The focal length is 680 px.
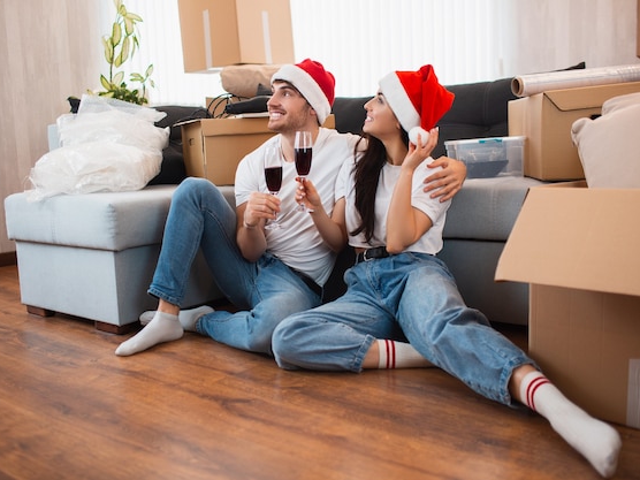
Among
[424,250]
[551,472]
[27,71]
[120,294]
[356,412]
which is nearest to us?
[551,472]

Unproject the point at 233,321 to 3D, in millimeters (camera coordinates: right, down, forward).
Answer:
(-257, 242, 2021)

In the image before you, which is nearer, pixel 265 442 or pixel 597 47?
pixel 265 442

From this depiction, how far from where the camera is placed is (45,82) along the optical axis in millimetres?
4035

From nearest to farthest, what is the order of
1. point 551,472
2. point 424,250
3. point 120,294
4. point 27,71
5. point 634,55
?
1. point 551,472
2. point 424,250
3. point 120,294
4. point 634,55
5. point 27,71

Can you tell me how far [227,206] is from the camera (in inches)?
82.7

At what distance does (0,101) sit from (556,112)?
10.1 feet

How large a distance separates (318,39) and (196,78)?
0.98 meters

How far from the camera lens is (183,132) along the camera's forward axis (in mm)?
2723

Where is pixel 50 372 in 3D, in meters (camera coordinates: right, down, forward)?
(-0.75, 0.37, 1.91)

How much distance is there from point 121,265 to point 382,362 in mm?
941

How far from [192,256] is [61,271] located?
629 millimetres

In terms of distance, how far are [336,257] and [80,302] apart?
3.00 feet

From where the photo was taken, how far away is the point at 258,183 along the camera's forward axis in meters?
2.09

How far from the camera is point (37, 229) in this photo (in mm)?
2424

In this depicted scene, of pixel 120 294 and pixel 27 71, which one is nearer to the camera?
pixel 120 294

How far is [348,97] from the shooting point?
3.30 meters

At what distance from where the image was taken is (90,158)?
241cm

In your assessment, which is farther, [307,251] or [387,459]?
[307,251]

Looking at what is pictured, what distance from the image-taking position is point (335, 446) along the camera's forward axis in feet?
4.46

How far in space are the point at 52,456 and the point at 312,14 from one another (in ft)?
9.34

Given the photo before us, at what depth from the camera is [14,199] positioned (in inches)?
99.5

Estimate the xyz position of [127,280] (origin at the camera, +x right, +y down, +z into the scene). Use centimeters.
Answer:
(-63, 13, 223)
